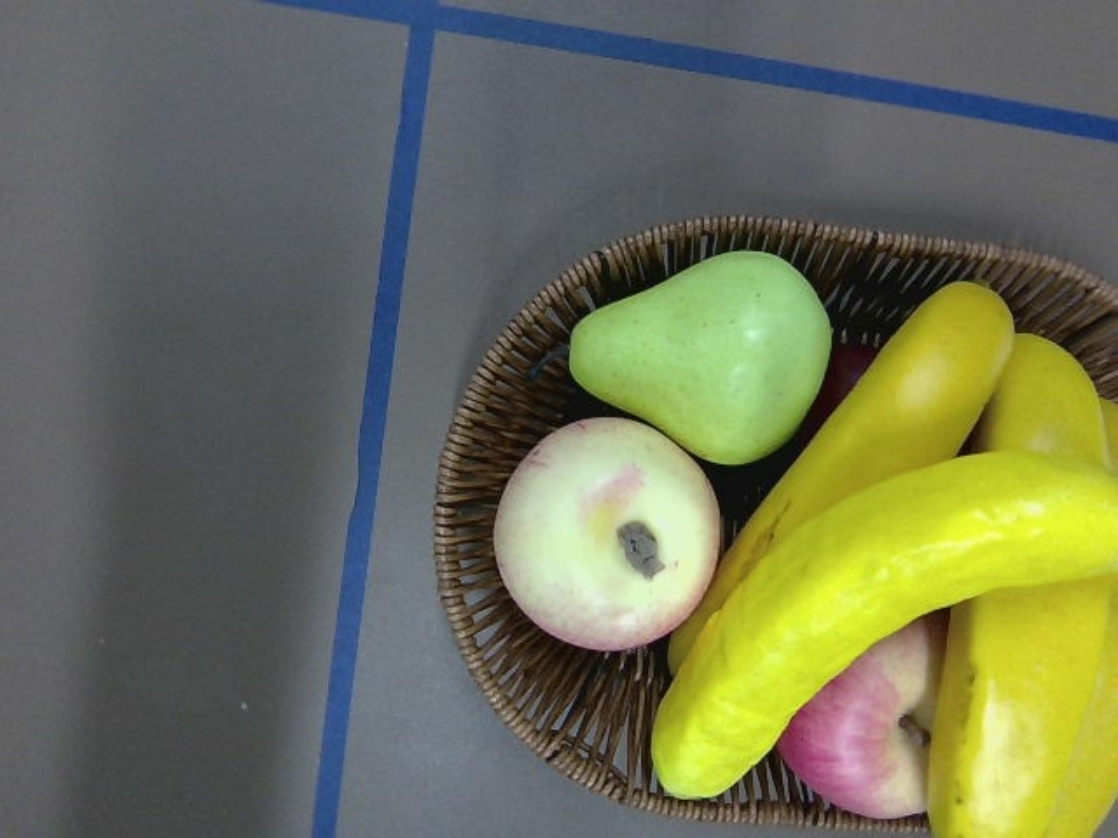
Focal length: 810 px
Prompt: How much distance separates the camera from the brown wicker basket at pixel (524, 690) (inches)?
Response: 12.2 inches

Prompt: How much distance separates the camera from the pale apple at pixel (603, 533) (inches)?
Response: 10.4 inches

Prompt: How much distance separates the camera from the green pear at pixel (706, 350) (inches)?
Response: 10.6 inches

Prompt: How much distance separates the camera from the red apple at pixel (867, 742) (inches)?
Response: 10.7 inches

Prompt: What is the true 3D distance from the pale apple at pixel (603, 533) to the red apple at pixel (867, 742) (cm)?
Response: 11.5 centimeters

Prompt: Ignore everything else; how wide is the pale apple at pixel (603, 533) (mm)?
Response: 77 millimeters

